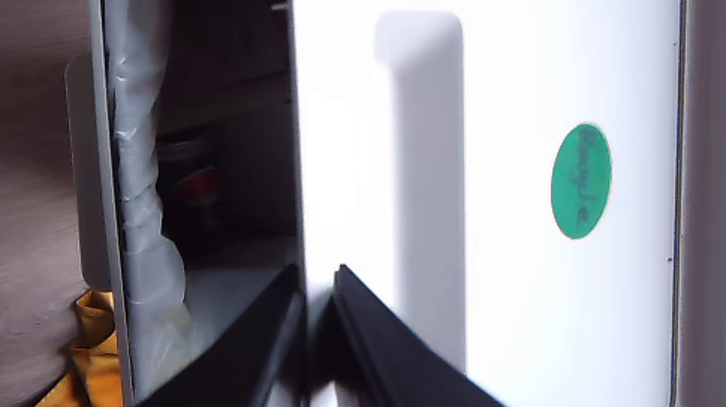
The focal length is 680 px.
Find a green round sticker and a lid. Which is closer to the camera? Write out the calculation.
Green round sticker: pixel (578, 181), depth ~ 21.1 cm
Lid: pixel (491, 81), depth ~ 18.1 cm
Compare the depths: 18.1 < 21.1
Closer: lid
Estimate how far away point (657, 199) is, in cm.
24.5
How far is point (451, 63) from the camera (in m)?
0.170
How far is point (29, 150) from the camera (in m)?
0.867
